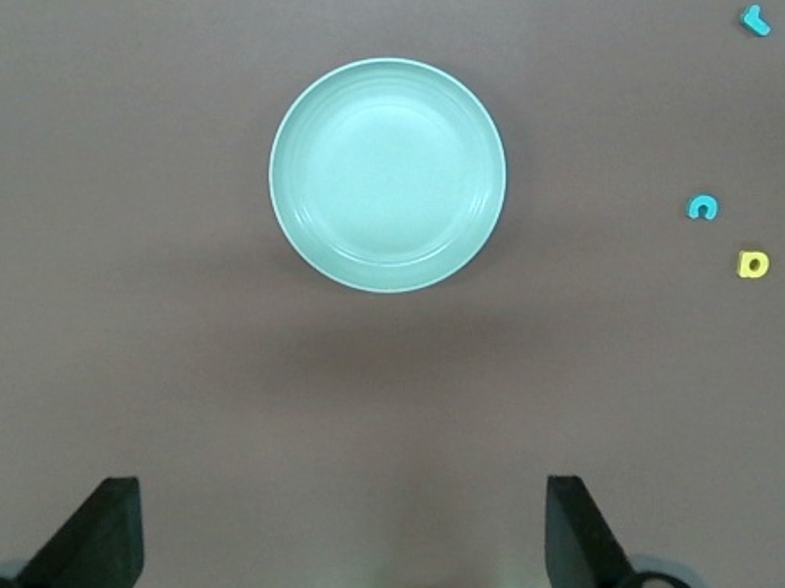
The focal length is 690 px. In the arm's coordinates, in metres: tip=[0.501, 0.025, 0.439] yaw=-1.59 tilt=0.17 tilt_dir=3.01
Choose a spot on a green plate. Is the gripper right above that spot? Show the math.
Green plate: at (389, 158)
Spot straight below the gripper: (385, 176)
Error right in the image: about 0.004 m
Error up in the image: about 0.016 m
Image right, in the arm's axes = (cos(yaw), sin(yaw)) = (cos(-1.59), sin(-1.59)) = (-0.019, -1.000)
Image up, in the arm's axes = (-sin(yaw), cos(yaw)) = (1.000, -0.019)
Move = error right * image right + error up * image up = 0.004 * (-0.019, -1.000) + 0.016 * (1.000, -0.019) = (0.016, -0.004) m
Goal = tip + move = (0.501, 0.025) + (0.016, -0.004) = (0.517, 0.021) m
Distance to move = sqrt(0.016^2 + (-0.004)^2) = 0.016 m
Lined up (within 0.02 m)? 0.016 < 0.02, so yes
